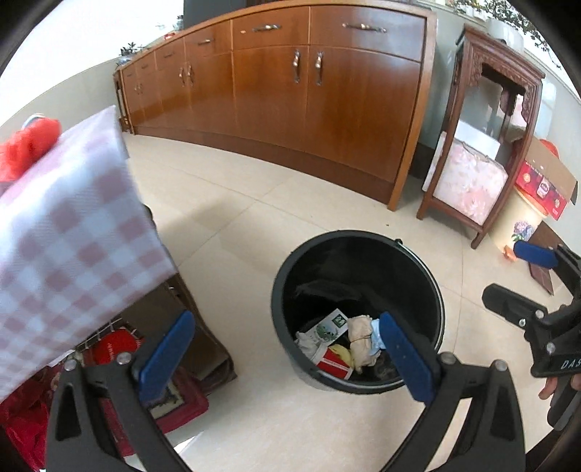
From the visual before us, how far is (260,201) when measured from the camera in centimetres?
79.6

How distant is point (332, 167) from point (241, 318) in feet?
2.160

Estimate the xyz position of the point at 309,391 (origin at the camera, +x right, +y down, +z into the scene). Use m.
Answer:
(0.052, 0.294, 0.381)

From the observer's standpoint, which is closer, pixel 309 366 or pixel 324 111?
pixel 309 366

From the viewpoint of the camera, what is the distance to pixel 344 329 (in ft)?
1.423

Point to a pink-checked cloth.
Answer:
(69, 239)

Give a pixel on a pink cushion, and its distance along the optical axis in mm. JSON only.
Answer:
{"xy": [468, 181], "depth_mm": 551}

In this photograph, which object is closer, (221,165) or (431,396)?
(431,396)

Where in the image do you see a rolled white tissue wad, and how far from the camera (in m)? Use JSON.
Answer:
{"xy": [360, 337], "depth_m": 0.395}

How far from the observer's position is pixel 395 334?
87 mm

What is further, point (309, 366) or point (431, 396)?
point (309, 366)

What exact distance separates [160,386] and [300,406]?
15.87 inches

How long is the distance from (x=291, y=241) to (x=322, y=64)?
0.621 metres

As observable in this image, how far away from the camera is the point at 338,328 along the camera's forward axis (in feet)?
1.438

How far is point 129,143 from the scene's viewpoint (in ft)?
4.828

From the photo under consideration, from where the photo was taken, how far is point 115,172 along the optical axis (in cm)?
7.8

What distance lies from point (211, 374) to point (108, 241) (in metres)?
0.296

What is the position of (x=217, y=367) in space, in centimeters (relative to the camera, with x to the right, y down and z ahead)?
(-10.5, 19.1, 30.5)

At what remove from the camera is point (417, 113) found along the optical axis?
1.629ft

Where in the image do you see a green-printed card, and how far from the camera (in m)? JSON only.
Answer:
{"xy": [328, 325], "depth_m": 0.444}

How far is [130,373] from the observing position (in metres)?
0.055

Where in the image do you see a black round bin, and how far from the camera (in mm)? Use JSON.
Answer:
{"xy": [287, 287], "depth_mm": 295}

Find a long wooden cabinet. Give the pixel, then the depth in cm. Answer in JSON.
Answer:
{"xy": [308, 98], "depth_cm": 67.5}
